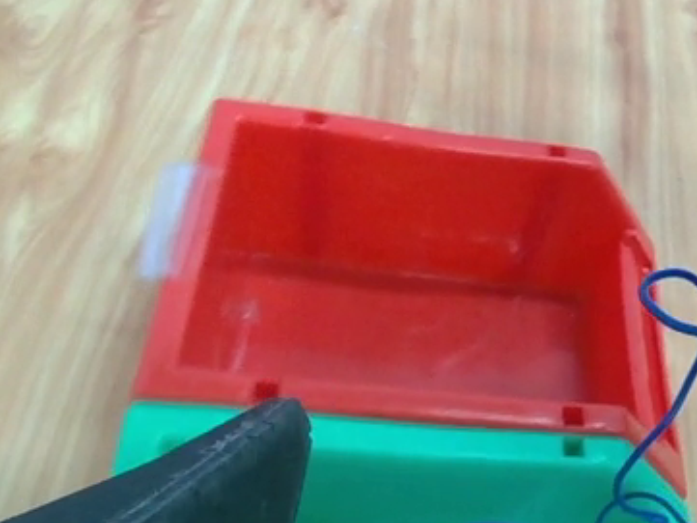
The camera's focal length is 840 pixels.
| the surface at (x=522, y=483) to the surface at (x=580, y=342) straight line | 4.8 inches. |
| depth to the surface at (x=580, y=342) | 13.7 inches. |
| estimated depth of the surface at (x=522, y=483) | 9.5 inches. |
